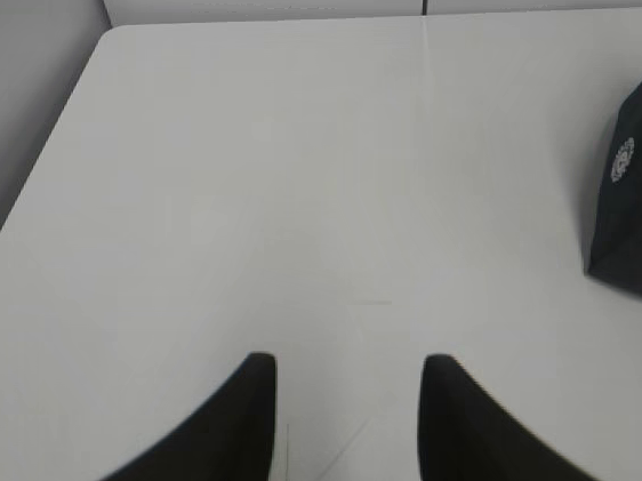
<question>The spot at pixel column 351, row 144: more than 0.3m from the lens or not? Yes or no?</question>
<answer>yes</answer>
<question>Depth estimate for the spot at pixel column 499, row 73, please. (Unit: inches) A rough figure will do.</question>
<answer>23in</answer>
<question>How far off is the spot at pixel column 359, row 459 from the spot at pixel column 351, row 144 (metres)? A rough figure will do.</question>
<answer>0.29m</answer>
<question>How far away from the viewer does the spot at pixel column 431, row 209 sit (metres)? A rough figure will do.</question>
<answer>0.47m</answer>
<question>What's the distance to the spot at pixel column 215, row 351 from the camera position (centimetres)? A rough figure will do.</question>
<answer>39cm</answer>
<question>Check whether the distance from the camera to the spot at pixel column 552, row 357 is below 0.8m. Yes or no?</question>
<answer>yes</answer>
